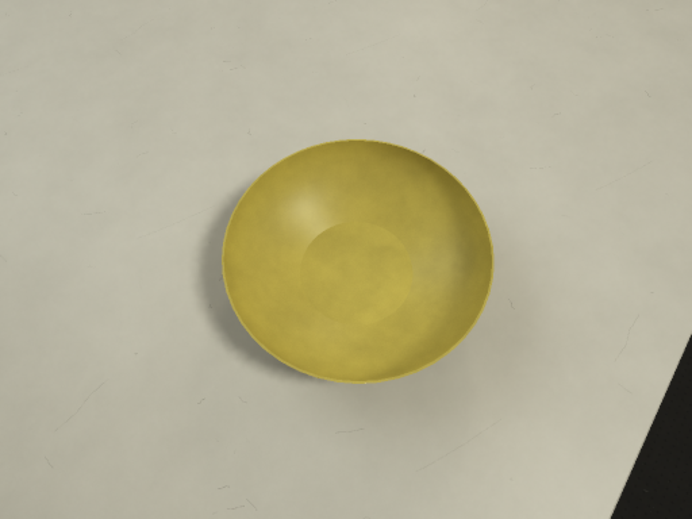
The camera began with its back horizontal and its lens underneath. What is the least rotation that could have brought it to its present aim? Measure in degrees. 25°.
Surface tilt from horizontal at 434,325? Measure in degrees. 37°.
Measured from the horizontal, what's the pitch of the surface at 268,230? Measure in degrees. 37°.
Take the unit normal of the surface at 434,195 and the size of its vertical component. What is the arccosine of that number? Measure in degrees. 47°.
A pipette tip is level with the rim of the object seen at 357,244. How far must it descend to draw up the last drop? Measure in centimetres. 5 cm.
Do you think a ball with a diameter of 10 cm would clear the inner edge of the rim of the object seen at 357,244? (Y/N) Y.
